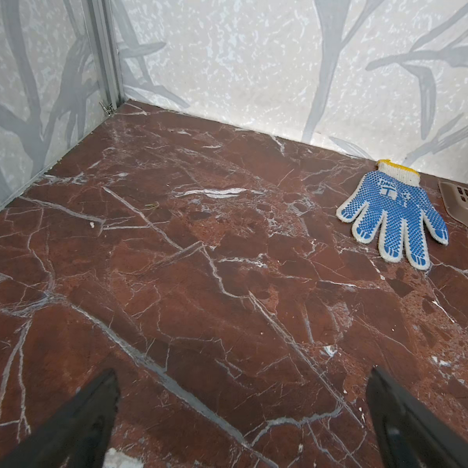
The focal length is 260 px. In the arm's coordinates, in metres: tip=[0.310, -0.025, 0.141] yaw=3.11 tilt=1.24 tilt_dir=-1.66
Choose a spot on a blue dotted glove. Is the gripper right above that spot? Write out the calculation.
Blue dotted glove: at (388, 200)
Where the gripper would land: (209, 445)
Offset right in the image ≈ 0.251 m
Offset up in the image ≈ 0.284 m
Image right, in the arm's axes = (cos(yaw), sin(yaw)) = (cos(3.11), sin(3.11)) = (-1.000, 0.032)
Image up, in the arm's axes = (-sin(yaw), cos(yaw)) = (-0.032, -1.000)
Move = offset right * image right + offset up * image up = 0.251 * (-1.000, 0.032) + 0.284 * (-0.032, -1.000) = (-0.260, -0.276) m
Goal = tip + move = (0.310, -0.025) + (-0.260, -0.276) = (0.050, -0.301) m
Distance to move = sqrt((-0.260)^2 + (-0.276)^2) = 0.379 m
Lined up (within 0.02 m)? 0.379 >= 0.02, so no
